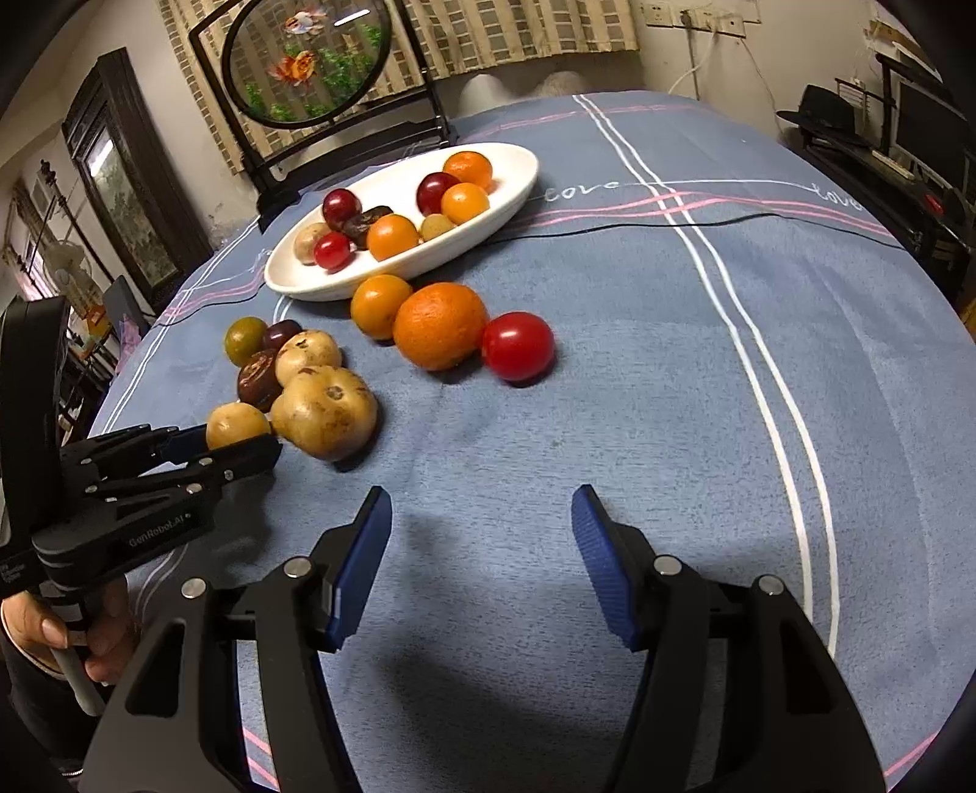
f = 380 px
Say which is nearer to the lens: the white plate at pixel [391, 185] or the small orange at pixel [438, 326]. small orange
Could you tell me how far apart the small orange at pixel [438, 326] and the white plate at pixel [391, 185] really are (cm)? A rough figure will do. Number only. 30
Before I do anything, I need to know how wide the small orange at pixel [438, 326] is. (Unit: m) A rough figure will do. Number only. 0.04
